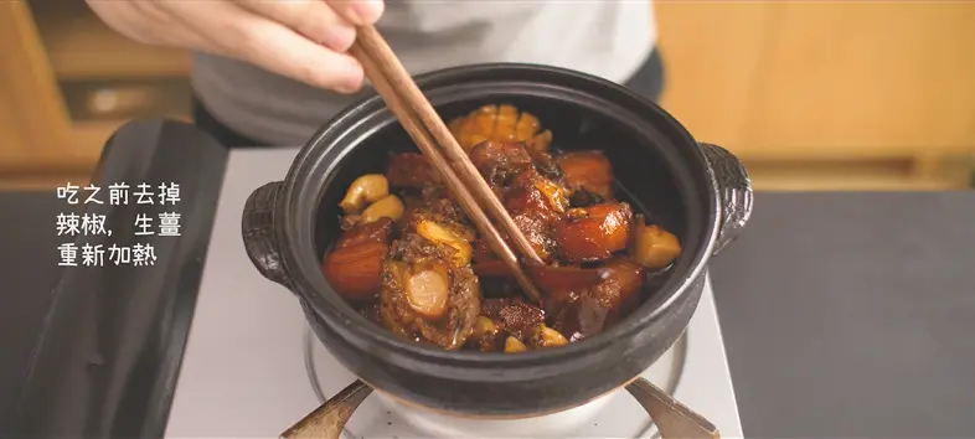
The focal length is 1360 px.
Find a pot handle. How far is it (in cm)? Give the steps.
Position in the image: (264, 233)
Edges: (258, 187), (271, 279)
Apparent span = √((271 − 258)² + (279 − 187)²) = 93 px
Actual span ≈ 4.8 cm
Distance from the camera = focal length × actual span / apparent span = 1360 × 4.8 / 93 = 70.2 cm
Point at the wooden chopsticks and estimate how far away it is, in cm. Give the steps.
Position in the image: (443, 150)
Edges: (359, 29), (540, 301)
Apparent span = √((540 − 359)² + (301 − 29)²) = 327 px
Actual span ≈ 16.6 cm
Distance from the camera = focal length × actual span / apparent span = 1360 × 16.6 / 327 = 69.0 cm
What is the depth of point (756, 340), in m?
0.81
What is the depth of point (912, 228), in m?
0.88
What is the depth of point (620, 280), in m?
0.70
